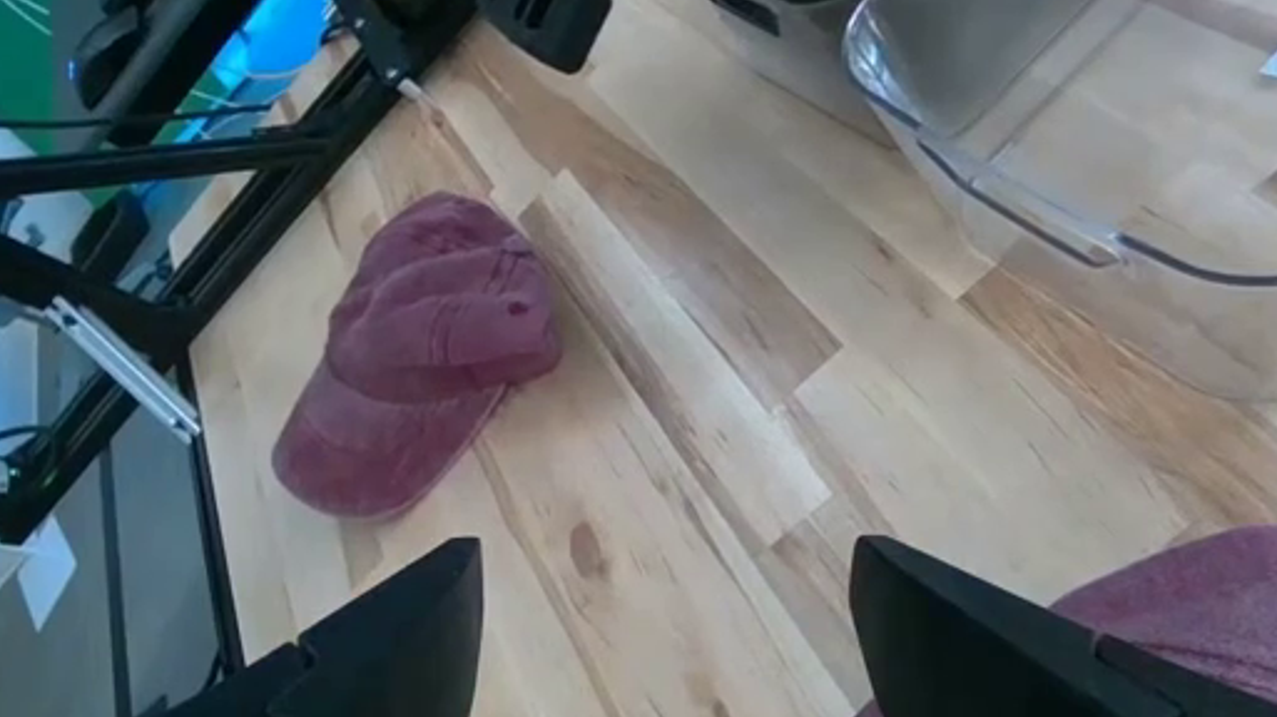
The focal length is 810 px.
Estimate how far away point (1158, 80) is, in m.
0.31
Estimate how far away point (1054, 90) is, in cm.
33.5
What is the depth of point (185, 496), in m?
0.65
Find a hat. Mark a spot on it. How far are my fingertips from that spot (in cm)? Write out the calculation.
Where the fingertips would meet: pixel (684, 567), depth ~ 10.9 cm
Hat: pixel (444, 337), depth ~ 41.6 cm
Forward = object depth - fingertip depth = 41.6 - 10.9 = 30.7 cm
Right of the fingertips ~ -9.4 cm
Down from the fingertips ~ -6.6 cm
Straight-line distance = sqrt(forward**2 + right**2 + down**2) = sqrt(30.7**2 + (-9.4)**2 + (-6.6)**2) = 32.8 cm
